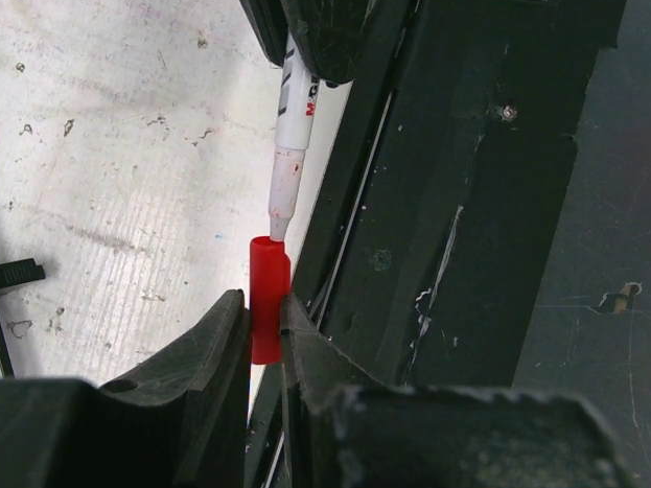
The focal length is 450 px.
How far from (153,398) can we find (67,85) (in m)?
0.259

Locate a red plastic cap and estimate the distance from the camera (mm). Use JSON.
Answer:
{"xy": [269, 274], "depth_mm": 138}

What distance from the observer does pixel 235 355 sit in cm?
10.5

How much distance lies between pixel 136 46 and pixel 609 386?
1.259 ft

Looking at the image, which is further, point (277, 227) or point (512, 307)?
point (512, 307)

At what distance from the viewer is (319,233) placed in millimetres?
288

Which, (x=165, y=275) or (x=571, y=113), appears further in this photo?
(x=571, y=113)

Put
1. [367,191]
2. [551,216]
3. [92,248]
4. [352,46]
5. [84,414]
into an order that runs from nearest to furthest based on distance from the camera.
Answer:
1. [84,414]
2. [352,46]
3. [92,248]
4. [367,191]
5. [551,216]

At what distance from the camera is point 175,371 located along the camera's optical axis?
3.09 inches

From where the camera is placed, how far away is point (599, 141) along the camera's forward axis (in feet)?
1.084

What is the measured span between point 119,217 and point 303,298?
0.123 m

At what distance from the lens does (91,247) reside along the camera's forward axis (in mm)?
255

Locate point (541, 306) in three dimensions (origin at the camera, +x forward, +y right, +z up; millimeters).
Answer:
(318, 144, -42)

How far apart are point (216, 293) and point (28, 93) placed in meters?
0.163

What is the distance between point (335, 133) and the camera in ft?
0.958

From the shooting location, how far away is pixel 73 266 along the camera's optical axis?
253 mm

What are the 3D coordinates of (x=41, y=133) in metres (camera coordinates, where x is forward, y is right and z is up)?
(0.251, -0.168, 0.066)

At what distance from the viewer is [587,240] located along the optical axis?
12.87 inches
